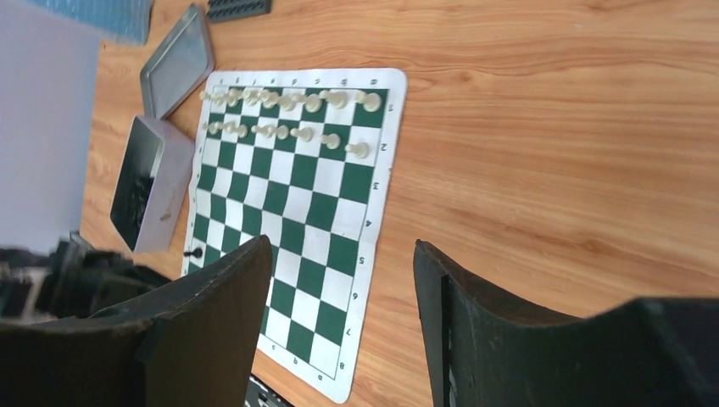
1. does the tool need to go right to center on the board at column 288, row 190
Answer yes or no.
no
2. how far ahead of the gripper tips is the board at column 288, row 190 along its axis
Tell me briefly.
Around 19.6 cm forward.
